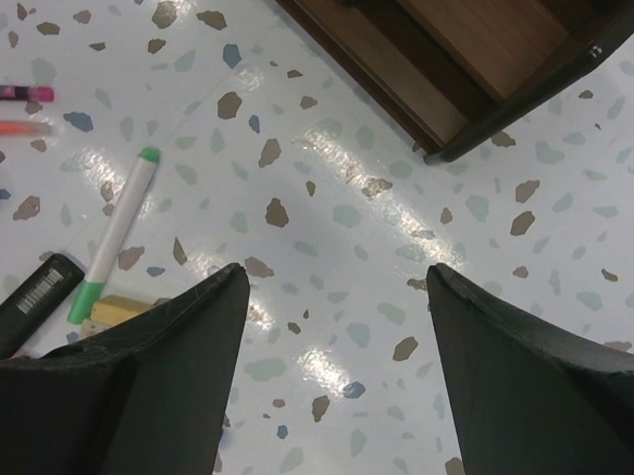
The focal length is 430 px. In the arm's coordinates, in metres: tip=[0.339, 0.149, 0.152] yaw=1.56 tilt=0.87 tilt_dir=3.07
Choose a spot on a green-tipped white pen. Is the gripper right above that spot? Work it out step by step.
Green-tipped white pen: at (129, 202)
Where the gripper would land: (324, 245)
Error right in the picture ≈ -0.126 m
Error up in the picture ≈ 0.029 m
Picture right, in the arm's axes = (cos(yaw), sin(yaw)) = (cos(1.56), sin(1.56)) = (0.011, 1.000)
Picture up, in the arm's axes = (-sin(yaw), cos(yaw)) = (-1.000, 0.011)
Move = error right × picture right + error up × picture up = -0.126 × (0.011, 1.000) + 0.029 × (-1.000, 0.011) = (-0.030, -0.126) m
Target = tip + move = (0.339, 0.149) + (-0.030, -0.126) = (0.309, 0.023) m
Length of the move = √((-0.030)² + (-0.126)²) = 0.130 m
Lined up (within 0.02 m)? 0.130 ≥ 0.02, so no
